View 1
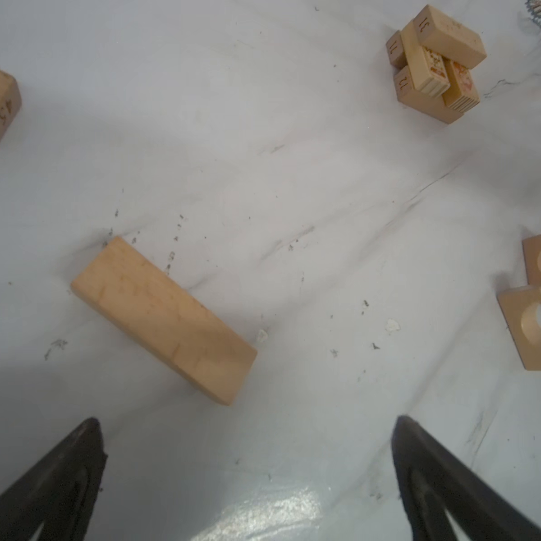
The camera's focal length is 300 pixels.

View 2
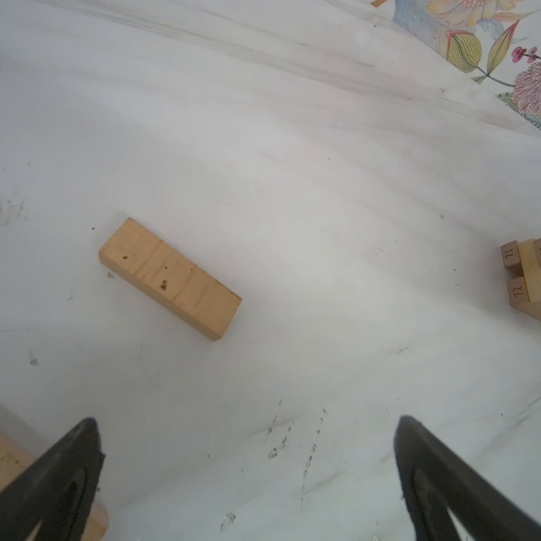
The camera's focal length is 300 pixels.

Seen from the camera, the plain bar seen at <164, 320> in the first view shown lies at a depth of 12.1 centimetres.
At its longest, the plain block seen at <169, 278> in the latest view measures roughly 7.5 centimetres.
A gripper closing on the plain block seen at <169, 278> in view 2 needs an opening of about 2.7 centimetres.
